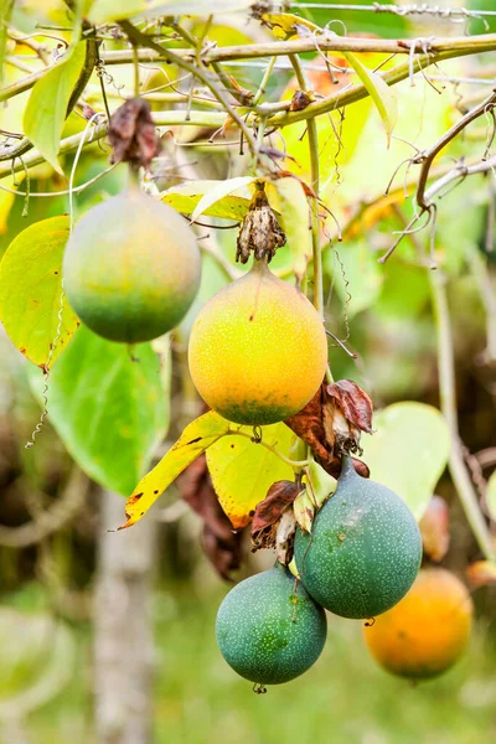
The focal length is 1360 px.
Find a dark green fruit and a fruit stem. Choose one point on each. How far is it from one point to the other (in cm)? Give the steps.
Dark green fruit: at (360, 548), depth ~ 57.7 cm
Fruit stem: at (313, 203), depth ~ 60.2 cm
Gap in the image plane ~ 15.1 cm
Depth gap = 60.2 - 57.7 = 2.5 cm
Distance = sqrt(gap in the image plane**2 + depth gap**2) = sqrt(15.1**2 + 2.5**2) = 15.3 cm
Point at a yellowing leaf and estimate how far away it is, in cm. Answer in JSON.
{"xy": [52, 104], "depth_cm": 55.7}
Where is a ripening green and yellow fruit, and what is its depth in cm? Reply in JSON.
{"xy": [258, 350], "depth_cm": 53.4}
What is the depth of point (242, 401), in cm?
54.0
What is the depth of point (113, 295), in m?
0.481
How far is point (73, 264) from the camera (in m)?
0.489
